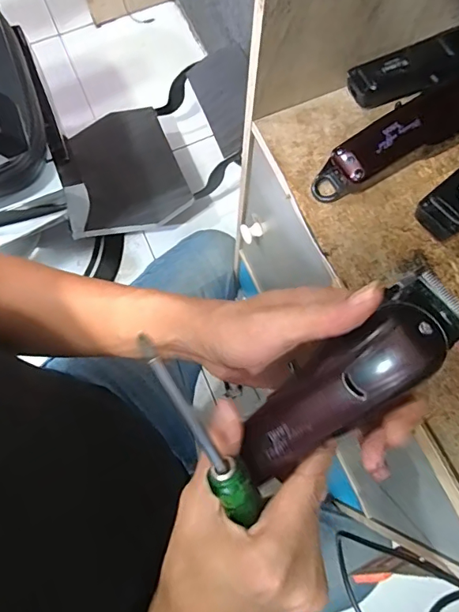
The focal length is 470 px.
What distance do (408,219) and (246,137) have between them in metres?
0.16

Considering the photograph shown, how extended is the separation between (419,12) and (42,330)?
385 mm

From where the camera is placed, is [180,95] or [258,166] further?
[180,95]

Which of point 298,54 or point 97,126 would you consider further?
point 97,126

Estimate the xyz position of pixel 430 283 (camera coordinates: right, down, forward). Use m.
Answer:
(0.107, -0.013, 0.260)

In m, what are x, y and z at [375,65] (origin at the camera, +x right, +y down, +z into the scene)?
(0.120, -0.200, 0.384)

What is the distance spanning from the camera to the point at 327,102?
1.318ft

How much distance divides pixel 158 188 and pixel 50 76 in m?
0.61

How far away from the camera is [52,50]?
1452 mm

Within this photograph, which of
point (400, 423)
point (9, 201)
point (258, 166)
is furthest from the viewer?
point (9, 201)

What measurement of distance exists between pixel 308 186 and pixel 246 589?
279 mm

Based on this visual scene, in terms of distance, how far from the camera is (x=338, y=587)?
2.228 feet

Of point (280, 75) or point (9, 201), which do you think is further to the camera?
point (9, 201)

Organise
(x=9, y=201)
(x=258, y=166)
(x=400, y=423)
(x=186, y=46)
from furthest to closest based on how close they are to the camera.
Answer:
(x=186, y=46) → (x=9, y=201) → (x=258, y=166) → (x=400, y=423)

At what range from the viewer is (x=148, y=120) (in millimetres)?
1210

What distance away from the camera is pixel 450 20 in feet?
1.25

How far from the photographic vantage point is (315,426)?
0.882 feet

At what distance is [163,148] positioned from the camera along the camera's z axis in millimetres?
1212

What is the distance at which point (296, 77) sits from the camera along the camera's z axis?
370 mm

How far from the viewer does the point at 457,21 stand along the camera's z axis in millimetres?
385

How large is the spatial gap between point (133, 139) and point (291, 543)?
1.15 meters

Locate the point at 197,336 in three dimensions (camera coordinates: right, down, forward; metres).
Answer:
(-0.022, 0.019, 0.311)

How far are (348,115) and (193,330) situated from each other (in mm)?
237
